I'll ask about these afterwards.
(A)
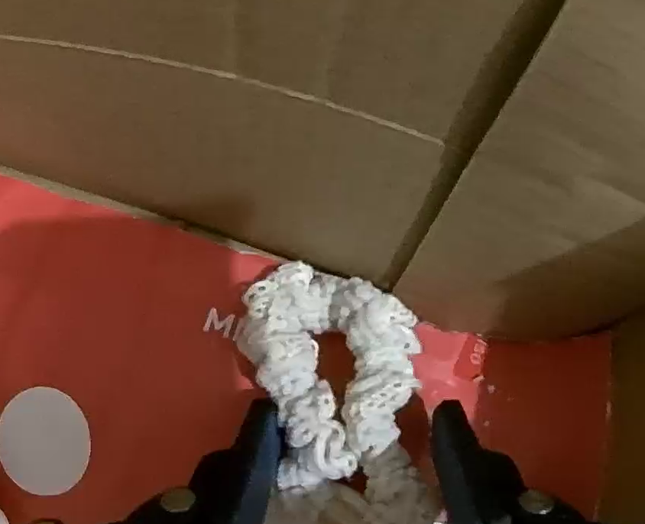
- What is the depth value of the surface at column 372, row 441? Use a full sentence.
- Looking through the camera, the surface at column 372, row 441 is about 10.5 centimetres away.
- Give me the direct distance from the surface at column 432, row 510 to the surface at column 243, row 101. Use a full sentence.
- The Euclidean distance from the surface at column 432, row 510 to the surface at column 243, row 101 measures 10.1 centimetres.
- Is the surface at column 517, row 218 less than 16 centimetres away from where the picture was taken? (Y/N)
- Y.
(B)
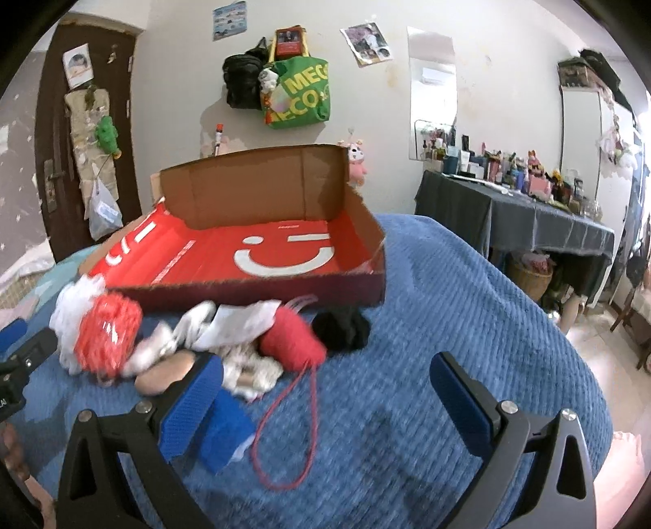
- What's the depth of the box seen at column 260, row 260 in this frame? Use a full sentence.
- The depth at the box seen at column 260, row 260 is 31.3 centimetres.
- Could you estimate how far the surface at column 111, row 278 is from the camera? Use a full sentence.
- Relative to the camera, the surface at column 111, row 278 sits at a depth of 25.0 centimetres.
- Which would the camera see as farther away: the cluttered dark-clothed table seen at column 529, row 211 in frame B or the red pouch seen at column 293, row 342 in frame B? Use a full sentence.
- Ranking the cluttered dark-clothed table seen at column 529, row 211 in frame B and the red pouch seen at column 293, row 342 in frame B by depth, the farther comes out as the cluttered dark-clothed table.
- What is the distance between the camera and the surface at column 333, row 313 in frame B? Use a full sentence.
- The surface at column 333, row 313 in frame B lies at roughly 17.7 centimetres from the camera.
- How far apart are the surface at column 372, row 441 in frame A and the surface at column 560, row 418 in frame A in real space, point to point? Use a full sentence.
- A straight line from the surface at column 372, row 441 in frame A to the surface at column 560, row 418 in frame A would be 6.0 centimetres long.
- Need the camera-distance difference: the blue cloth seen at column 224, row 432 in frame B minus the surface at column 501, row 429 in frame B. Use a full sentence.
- The blue cloth seen at column 224, row 432 in frame B is farther from the camera than the surface at column 501, row 429 in frame B by 5.9 centimetres.
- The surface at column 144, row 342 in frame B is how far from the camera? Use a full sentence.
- The surface at column 144, row 342 in frame B lies at roughly 15.0 centimetres from the camera.
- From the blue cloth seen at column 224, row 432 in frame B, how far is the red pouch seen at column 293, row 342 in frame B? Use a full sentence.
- Measured in 3D, the distance from the blue cloth seen at column 224, row 432 in frame B to the red pouch seen at column 293, row 342 in frame B is 7.4 centimetres.
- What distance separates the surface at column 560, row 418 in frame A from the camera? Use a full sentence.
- From the lens, the surface at column 560, row 418 in frame A is about 12.0 centimetres away.
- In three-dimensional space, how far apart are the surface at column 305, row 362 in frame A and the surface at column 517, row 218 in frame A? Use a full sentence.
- distance from the surface at column 305, row 362 in frame A to the surface at column 517, row 218 in frame A is roughly 6.1 centimetres
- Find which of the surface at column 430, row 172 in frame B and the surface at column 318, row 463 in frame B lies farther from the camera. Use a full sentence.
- Between the surface at column 430, row 172 in frame B and the surface at column 318, row 463 in frame B, the one lying at greater depth is the surface at column 430, row 172 in frame B.
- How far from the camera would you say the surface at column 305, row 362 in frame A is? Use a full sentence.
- The photo places the surface at column 305, row 362 in frame A at a depth of 11.4 centimetres.
